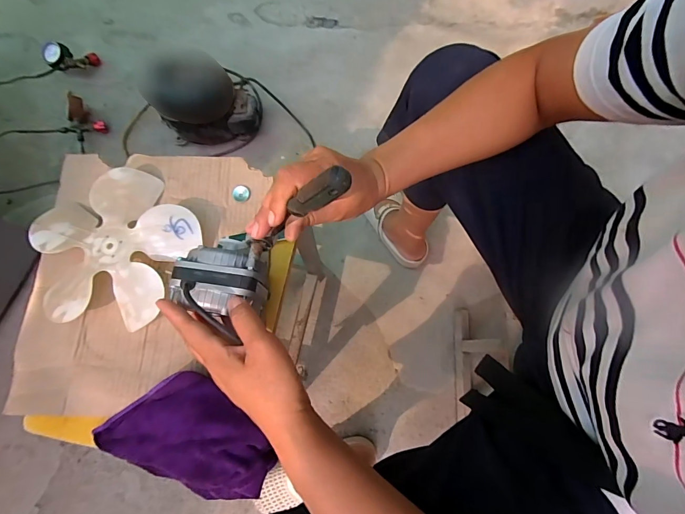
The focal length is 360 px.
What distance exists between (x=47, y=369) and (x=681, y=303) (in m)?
0.56

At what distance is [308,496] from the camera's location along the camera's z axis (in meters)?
0.27

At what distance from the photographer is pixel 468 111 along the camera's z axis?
1.192ft

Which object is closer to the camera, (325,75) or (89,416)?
(89,416)

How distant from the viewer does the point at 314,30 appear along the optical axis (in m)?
1.05

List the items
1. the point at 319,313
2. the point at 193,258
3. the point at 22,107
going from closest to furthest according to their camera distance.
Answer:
the point at 193,258, the point at 319,313, the point at 22,107

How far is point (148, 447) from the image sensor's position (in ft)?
1.14

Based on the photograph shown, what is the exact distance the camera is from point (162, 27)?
1028 millimetres

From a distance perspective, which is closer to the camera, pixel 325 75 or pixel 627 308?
pixel 627 308

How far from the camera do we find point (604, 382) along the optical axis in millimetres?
257

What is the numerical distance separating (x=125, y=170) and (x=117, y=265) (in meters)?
0.12

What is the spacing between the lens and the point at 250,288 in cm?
34.4

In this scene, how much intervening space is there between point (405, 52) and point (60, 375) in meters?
1.05

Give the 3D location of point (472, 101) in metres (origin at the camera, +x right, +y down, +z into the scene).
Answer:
(0.130, -0.155, 0.362)

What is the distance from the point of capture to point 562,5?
102.8 cm

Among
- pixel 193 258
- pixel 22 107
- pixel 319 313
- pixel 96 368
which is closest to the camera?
pixel 193 258

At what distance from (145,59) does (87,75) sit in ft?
0.52

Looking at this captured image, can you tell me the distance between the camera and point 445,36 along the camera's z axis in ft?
3.36

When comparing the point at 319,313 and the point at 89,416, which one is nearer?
the point at 89,416

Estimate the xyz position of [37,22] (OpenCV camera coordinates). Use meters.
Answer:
(-0.866, -0.664, 1.038)

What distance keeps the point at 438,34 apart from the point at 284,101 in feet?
1.57

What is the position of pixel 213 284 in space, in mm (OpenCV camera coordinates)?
(-120, 26, 339)

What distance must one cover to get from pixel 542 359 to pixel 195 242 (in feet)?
1.46
